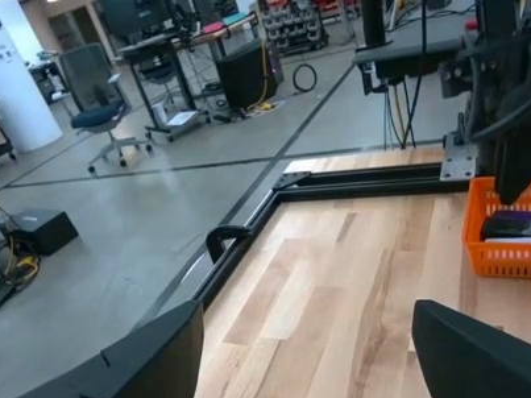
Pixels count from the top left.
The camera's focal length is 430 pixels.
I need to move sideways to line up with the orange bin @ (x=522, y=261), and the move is 10.1 in right.
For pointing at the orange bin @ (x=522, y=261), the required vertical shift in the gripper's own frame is down.
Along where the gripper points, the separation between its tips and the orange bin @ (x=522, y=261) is 12.9 in.
